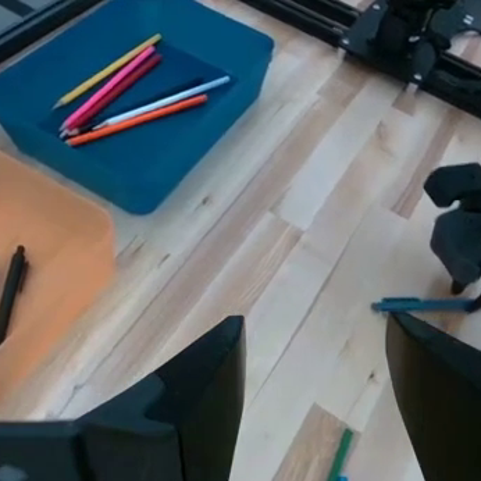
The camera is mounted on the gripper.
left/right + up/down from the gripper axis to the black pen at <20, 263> left: 231 millimetres, then down: 85 millimetres
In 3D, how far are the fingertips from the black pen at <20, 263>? roughly 362 millimetres
